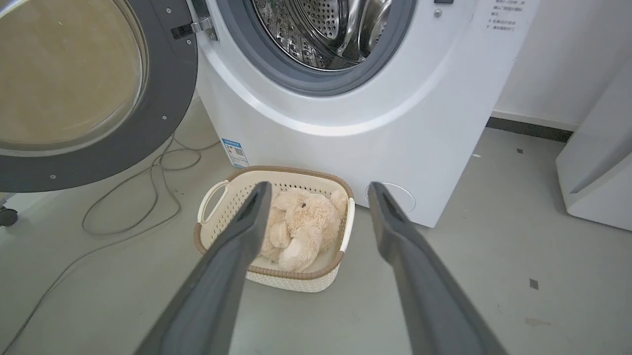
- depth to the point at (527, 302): 46.5 centimeters
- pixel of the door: (163, 99)
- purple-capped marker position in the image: no purple-capped marker in view
